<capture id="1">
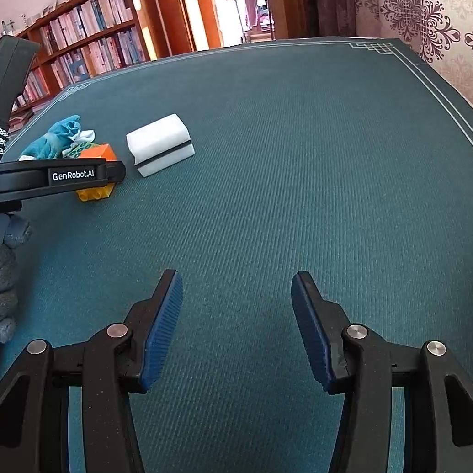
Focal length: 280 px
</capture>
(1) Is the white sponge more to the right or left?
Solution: Left.
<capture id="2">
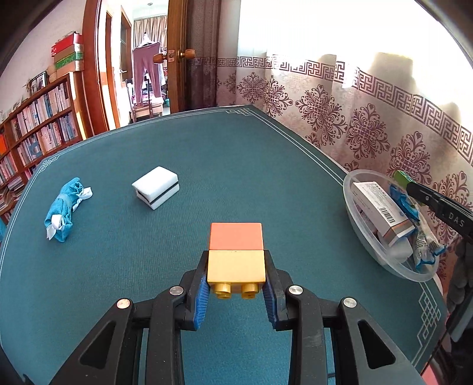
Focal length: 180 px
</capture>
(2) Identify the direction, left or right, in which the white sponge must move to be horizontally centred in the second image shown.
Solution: Right.
